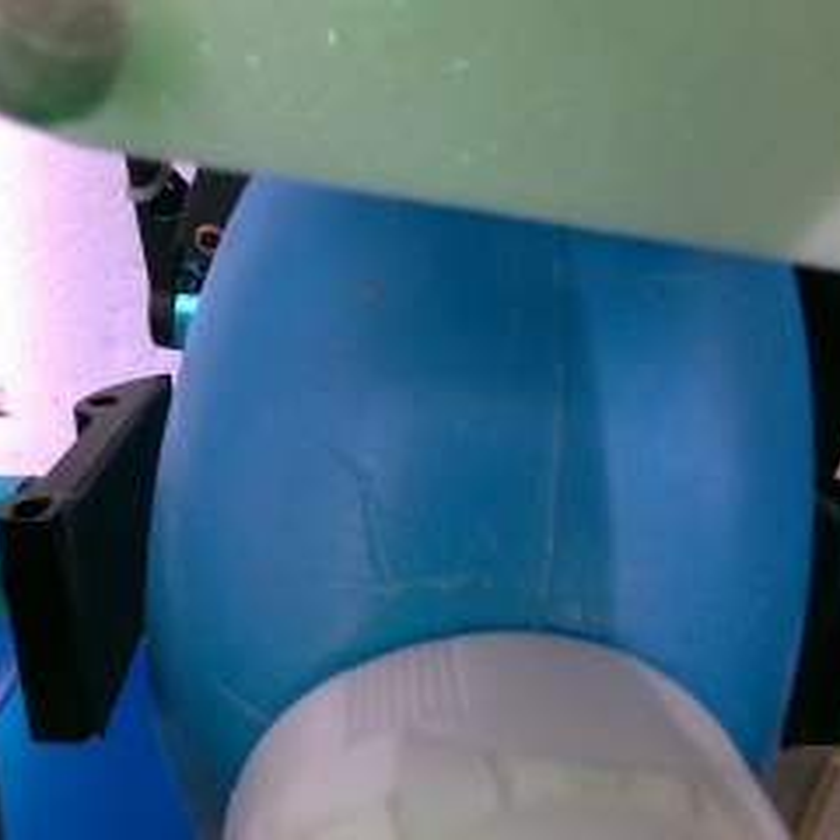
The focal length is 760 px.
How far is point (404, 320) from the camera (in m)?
0.064
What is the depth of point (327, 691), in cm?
6.1
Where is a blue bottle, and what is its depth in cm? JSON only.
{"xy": [488, 442], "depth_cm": 6.3}
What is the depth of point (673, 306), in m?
0.063
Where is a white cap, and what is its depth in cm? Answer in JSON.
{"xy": [495, 733], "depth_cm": 5.3}
